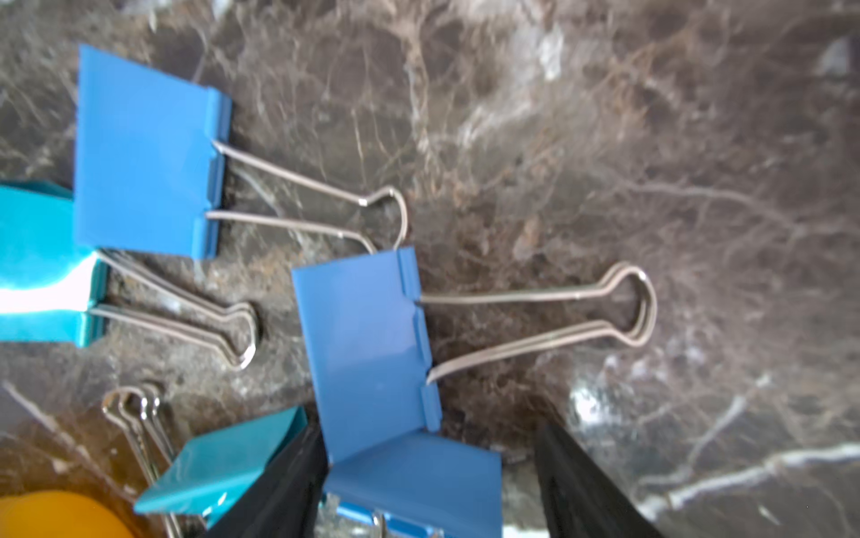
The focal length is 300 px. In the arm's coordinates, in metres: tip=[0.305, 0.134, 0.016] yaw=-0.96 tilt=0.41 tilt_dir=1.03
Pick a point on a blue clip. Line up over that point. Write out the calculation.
Blue clip: pixel (414, 479)
Going straight down, the gripper lands at: (428, 442)
Error right in the picture ≈ -0.002 m
Error up in the picture ≈ -0.003 m
Picture right, in the arm's axes = (cos(yaw), sin(yaw)) = (cos(-0.96), sin(-0.96)) = (0.574, -0.819)
Picture up, in the arm's axes = (-sin(yaw), cos(yaw)) = (0.819, 0.574)
Move = error right × picture right + error up × picture up = -0.002 × (0.574, -0.819) + (-0.003) × (0.819, 0.574) = (-0.004, 0.000) m
Goal = tip + move = (0.305, 0.134) + (-0.004, 0.000) = (0.301, 0.134) m
Distance to move = √((-0.004)² + 0.000²) = 0.004 m
Lined up already (within 0.02 m)? 0.004 < 0.02, so yes
